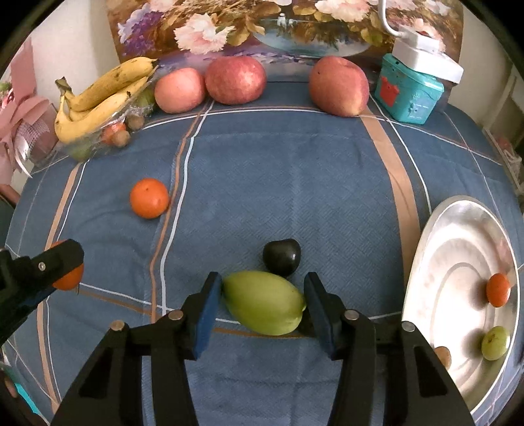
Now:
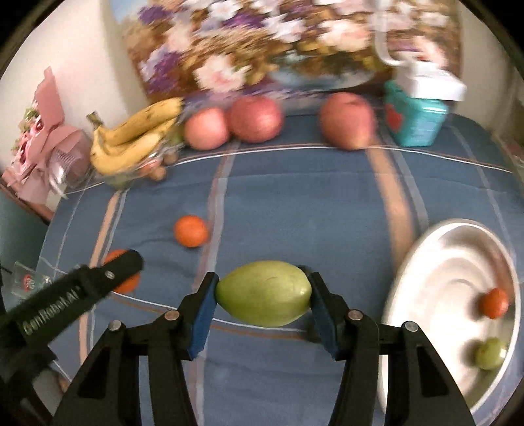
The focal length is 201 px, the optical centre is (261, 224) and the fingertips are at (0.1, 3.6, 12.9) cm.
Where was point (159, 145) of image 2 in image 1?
[124, 105]
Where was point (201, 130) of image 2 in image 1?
[173, 89]
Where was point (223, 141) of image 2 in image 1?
[197, 102]
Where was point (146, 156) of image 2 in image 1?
[110, 118]
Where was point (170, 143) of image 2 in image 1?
[137, 104]
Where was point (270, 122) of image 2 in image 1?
[251, 81]
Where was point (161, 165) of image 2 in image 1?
[124, 128]
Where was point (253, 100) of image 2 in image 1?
[234, 58]
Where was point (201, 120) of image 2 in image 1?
[174, 79]
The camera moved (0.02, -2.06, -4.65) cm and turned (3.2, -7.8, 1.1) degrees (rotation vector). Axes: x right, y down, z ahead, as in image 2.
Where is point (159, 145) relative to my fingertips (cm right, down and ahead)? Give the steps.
Same point in image 1: (124, 105)
Lens distortion: too large to triangulate
Estimated depth ≈ 25.1 cm
Right of the camera ≈ -15.1 cm
Down from the camera ≈ -11.6 cm
Offset = (right, down, depth) − fingertips = (-15.1, -11.6, 25.1) − (0.1, 3.6, 12.9) = (-15.2, -15.2, 12.2) cm
Would the fingertips close on that exact spot? no
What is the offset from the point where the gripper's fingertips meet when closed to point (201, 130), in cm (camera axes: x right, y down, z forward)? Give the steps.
Same point in image 1: (173, 89)
Lens distortion: too large to triangulate
Estimated depth ≈ 26.5 cm
Right of the camera ≈ -8.9 cm
Down from the camera ≈ -14.0 cm
Offset = (right, down, depth) − fingertips = (-8.9, -14.0, 26.5) − (0.1, 3.6, 12.9) = (-9.0, -17.6, 13.6) cm
Would the fingertips close on that exact spot? no
